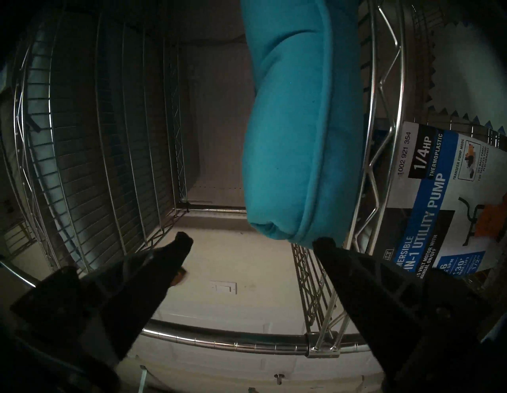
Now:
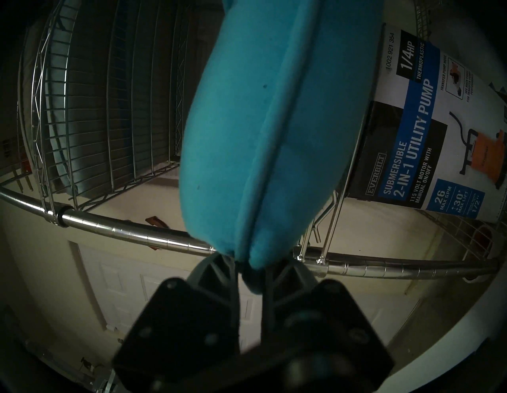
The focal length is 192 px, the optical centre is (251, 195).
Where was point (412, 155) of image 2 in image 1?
[418, 245]
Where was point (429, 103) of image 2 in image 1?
[439, 196]
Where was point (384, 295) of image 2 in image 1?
hidden
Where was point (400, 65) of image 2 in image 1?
[413, 167]
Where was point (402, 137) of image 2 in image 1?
[410, 233]
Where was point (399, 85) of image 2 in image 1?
[410, 187]
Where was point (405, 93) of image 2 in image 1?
[416, 193]
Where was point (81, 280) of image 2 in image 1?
hidden
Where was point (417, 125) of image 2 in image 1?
[425, 219]
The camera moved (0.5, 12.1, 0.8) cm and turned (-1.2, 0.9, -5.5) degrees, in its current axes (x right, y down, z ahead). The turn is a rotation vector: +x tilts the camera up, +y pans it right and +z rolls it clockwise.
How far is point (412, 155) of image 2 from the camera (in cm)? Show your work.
Match in image 1: (418, 245)
Lens distortion: too large to triangulate
Estimated depth ≈ 19.9 cm
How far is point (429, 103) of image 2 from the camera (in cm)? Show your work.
Match in image 1: (439, 196)
Lens distortion: too large to triangulate
Estimated depth ≈ 17.6 cm
